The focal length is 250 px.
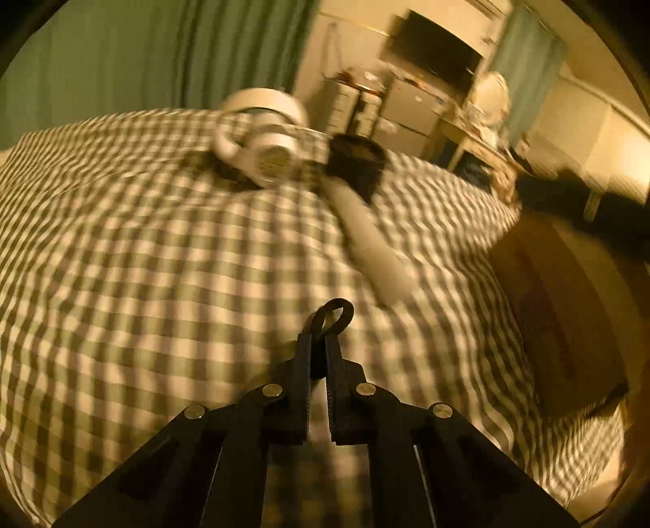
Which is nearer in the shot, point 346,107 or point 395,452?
point 395,452

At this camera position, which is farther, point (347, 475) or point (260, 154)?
point (260, 154)

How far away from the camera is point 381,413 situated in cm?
6.6

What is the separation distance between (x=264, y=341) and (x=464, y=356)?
131 mm

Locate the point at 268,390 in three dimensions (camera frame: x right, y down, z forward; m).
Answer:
(-0.016, 0.039, 0.079)

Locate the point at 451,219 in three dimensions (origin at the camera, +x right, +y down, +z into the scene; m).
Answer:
(0.153, -0.066, 0.248)

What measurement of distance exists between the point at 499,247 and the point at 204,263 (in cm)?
28.2

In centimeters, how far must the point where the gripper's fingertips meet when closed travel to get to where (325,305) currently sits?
2.1

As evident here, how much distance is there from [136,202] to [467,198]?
0.388 metres

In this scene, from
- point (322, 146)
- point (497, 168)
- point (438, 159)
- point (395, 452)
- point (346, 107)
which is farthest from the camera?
point (438, 159)

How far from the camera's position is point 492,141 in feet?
4.285

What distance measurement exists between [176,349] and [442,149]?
1.976 meters

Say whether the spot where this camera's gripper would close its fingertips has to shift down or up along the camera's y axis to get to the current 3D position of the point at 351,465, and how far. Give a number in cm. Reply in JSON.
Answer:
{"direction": "down", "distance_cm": 5.1}

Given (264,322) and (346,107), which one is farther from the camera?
(346,107)

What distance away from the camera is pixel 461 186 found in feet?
1.033

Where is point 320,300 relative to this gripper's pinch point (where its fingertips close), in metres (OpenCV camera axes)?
(0.003, -0.021, 0.012)

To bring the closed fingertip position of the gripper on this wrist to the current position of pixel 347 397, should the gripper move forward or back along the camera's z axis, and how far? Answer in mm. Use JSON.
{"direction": "back", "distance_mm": 54}

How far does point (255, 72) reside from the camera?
1.244m

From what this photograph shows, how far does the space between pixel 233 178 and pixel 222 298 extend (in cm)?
11.9

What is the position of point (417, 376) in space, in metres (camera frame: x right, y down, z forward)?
(0.058, 0.056, 0.126)

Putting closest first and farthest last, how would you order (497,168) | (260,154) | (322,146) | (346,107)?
1. (260,154)
2. (322,146)
3. (346,107)
4. (497,168)

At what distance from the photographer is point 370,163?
7.71 inches

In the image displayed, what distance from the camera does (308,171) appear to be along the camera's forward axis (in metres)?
0.228

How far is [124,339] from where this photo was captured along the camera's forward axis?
0.096 metres

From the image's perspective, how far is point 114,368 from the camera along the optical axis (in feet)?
0.279

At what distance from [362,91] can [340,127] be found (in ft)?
0.851

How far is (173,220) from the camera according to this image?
14.8cm
